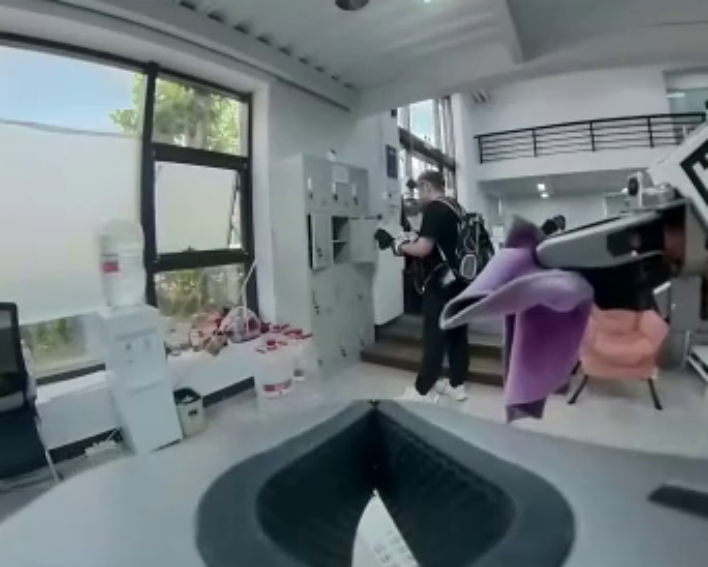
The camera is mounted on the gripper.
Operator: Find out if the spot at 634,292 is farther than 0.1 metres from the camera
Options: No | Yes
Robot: Yes
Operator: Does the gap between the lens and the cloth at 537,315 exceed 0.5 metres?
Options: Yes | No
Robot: No
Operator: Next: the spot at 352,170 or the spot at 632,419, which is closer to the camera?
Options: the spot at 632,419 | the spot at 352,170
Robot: the spot at 632,419
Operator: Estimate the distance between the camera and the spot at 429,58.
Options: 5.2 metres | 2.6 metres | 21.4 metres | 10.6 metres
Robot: 2.6 metres
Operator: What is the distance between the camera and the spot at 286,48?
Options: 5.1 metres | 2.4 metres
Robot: 2.4 metres
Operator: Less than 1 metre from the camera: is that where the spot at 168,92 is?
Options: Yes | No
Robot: No
